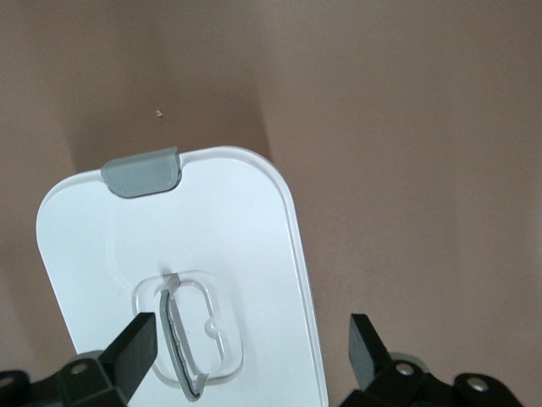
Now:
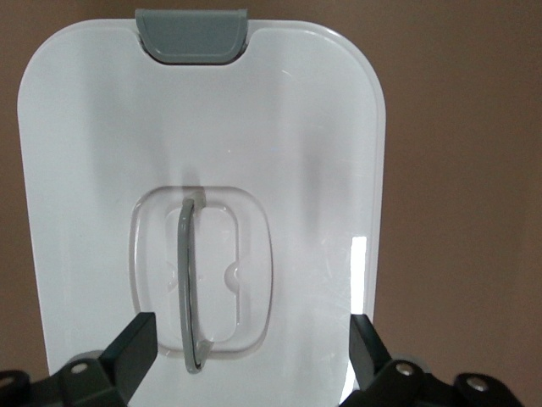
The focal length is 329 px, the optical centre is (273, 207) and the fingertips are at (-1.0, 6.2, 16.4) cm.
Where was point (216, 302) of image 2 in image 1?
[204, 347]
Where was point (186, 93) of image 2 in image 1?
[148, 214]
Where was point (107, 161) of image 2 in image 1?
[106, 268]
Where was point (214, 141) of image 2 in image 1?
[175, 242]
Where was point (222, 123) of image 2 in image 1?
[177, 229]
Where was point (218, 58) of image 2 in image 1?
[164, 187]
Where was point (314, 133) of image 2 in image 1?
[242, 225]
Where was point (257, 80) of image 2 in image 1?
[195, 196]
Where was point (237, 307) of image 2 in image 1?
[219, 347]
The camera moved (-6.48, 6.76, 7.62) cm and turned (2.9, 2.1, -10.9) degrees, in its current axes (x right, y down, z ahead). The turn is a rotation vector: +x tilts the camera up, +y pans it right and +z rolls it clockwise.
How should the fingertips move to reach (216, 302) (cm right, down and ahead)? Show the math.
Match in image 1: (204, 347)
Lens distortion: small
With the camera's turn undone = (204, 347) rotated by (-2.9, -2.1, 10.9) degrees = (162, 351)
Disparity in x = 162 - 216 = -54 px
Pixels from centre = 162 - 273 = -111 px
Depth = (focal length * move right - pixels from centre * move ahead) / disparity = (329 * (-6.48) - (-111) * 7.62) / (-54) = (-2131.92 - (-845.82)) / (-54) = -1286.1 / (-54) = 23.8 cm
Right of the camera = (x - centre x) * depth / focal length = (216 - 273) * 23.8 / 329 = -4.1 cm
Down from the camera = (y - centre y) * depth / focal length = (302 - 207) * 23.8 / 329 = 6.9 cm
From the fingertips = (right, down, depth) - fingertips = (-4.1, 6.9, 23.8) - (-1.0, 6.2, 16.4) = (-3.1, 0.7, 7.4) cm
Between the fingers? no
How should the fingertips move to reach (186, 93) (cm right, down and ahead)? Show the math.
Match in image 1: (148, 214)
Lens distortion: small
With the camera's turn undone = (148, 214) rotated by (-2.9, -2.1, 10.9) degrees = (133, 206)
Disparity in y = 206 - 93 = 113 px
Pixels from centre = 206 - 207 = -1 px
Depth = (focal length * move down - pixels from centre * move ahead) / disparity = (329 * 6.76 - (-1) * 7.62) / 113 = (2224.04 - (-7.62)) / 113 = 2231.66 / 113 = 19.7 cm
Right of the camera = (x - centre x) * depth / focal length = (186 - 273) * 19.7 / 329 = -5.2 cm
Down from the camera = (y - centre y) * depth / focal length = (93 - 207) * 19.7 / 329 = -6.8 cm
From the fingertips = (right, down, depth) - fingertips = (-5.2, -6.8, 19.7) - (-1.0, 6.2, 16.4) = (-4.2, -13.0, 3.3) cm
Between the fingers? no
